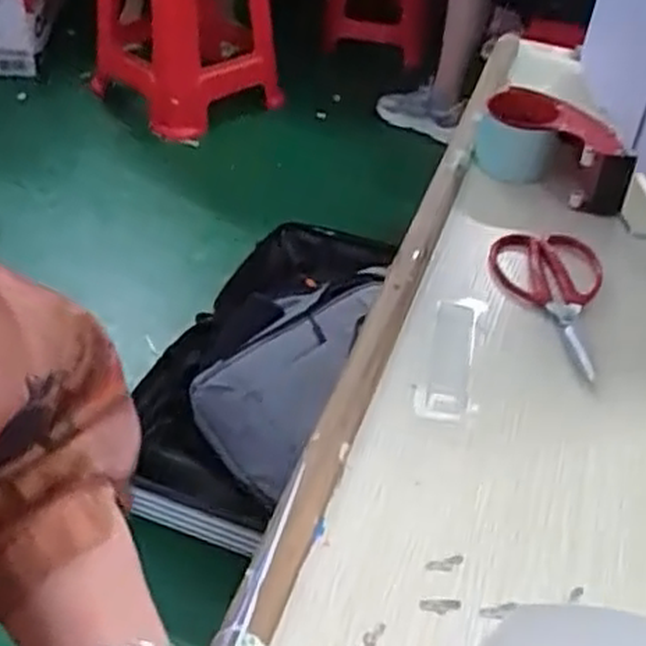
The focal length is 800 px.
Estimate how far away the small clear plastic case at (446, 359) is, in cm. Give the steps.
Edges: (461, 297), (439, 420)
Actual size ≈ 9.8 cm
Size in the image = √((461 − 439)² + (420 − 297)²) = 125 px
Depth = focal length × actual size ÷ size in the image = 800 × 9.8 ÷ 125 = 62.7 cm
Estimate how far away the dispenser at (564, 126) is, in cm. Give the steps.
Edges: (480, 122), (629, 183)
Actual size ≈ 16.9 cm
Size in the image = √((629 − 480)² + (183 − 122)²) = 161 px
Depth = focal length × actual size ÷ size in the image = 800 × 16.9 ÷ 161 = 84.0 cm
